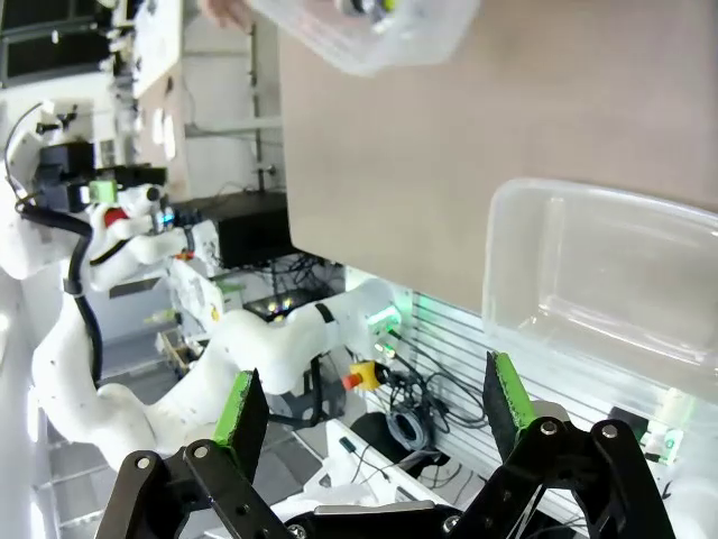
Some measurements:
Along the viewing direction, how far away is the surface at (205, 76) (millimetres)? approximately 2582 mm
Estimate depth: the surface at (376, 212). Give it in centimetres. approximately 73.8 cm
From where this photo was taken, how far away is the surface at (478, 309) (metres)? approximately 0.605 m
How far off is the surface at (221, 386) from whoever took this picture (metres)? approximately 0.798 m
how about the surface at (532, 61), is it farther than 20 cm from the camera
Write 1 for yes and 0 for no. 1
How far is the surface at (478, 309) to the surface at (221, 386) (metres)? approximately 0.537 m
